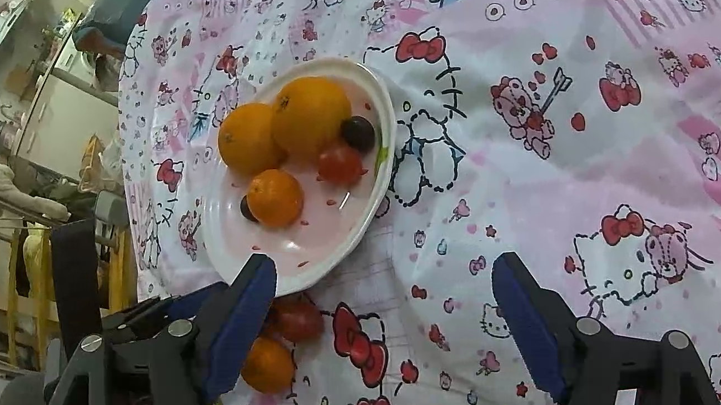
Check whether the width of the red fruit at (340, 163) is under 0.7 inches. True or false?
false

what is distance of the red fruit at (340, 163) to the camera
around 9.1 inches

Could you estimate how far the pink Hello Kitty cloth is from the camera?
around 6.8 inches

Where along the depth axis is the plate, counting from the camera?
around 9.5 inches

